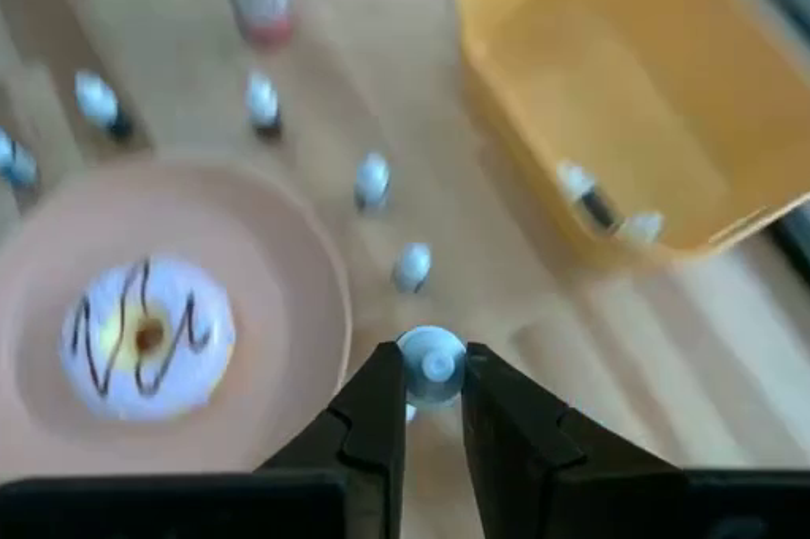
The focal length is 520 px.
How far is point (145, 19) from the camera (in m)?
0.34
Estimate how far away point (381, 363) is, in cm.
9.3
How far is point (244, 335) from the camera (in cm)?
28.4
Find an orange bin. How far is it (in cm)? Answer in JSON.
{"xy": [666, 110], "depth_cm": 34.0}
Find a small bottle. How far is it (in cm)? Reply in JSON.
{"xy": [95, 94], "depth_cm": 28.3}
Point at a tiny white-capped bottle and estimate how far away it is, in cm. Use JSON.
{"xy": [412, 267], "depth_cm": 26.8}
